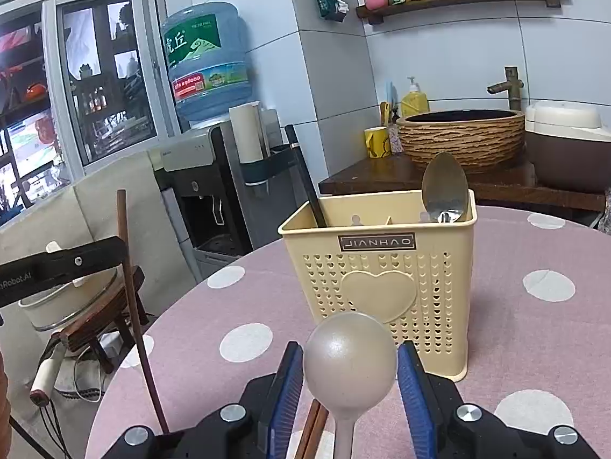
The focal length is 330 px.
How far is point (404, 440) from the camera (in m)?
0.232
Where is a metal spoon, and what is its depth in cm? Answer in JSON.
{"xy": [445, 193], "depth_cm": 24.5}
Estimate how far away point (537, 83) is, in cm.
85.1
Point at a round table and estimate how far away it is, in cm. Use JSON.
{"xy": [592, 350], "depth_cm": 25.6}
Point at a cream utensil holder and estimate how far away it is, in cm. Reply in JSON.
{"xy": [388, 284], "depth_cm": 23.5}
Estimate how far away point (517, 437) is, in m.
0.068
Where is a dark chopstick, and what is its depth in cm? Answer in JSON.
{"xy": [304, 171], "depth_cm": 28.0}
